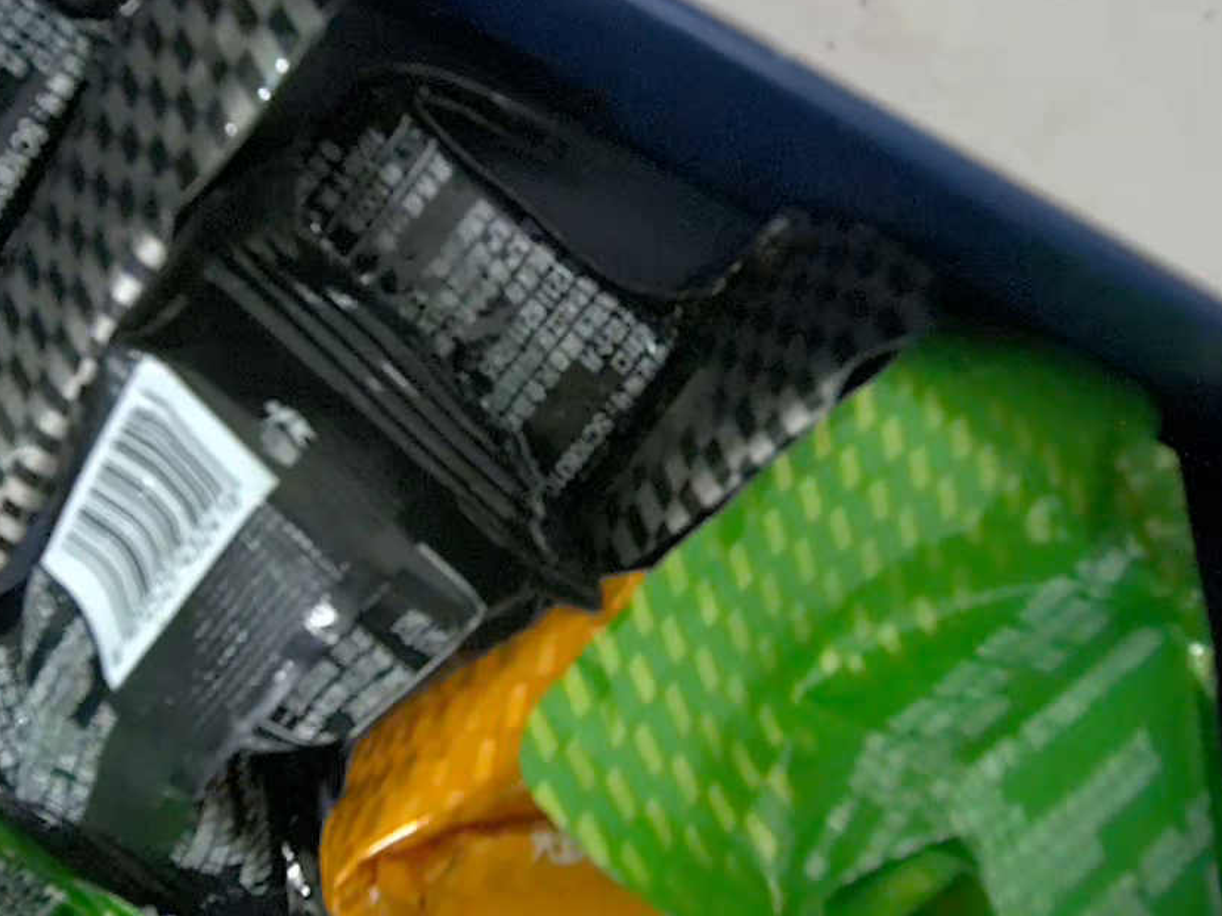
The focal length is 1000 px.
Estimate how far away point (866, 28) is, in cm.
12.0
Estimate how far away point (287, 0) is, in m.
0.082
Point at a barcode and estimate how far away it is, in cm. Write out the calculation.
Location: (173, 482)
Endpoints: (77, 480), (203, 576)
Size in pixels = sqrt((203 - 77)^2 + (576 - 480)^2) = 158 px
True size ≈ 1.5 cm
Depth = focal length * true size / size in pixels = 1000 * 1.5 / 158 = 9.5 cm
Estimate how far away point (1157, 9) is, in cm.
11.8
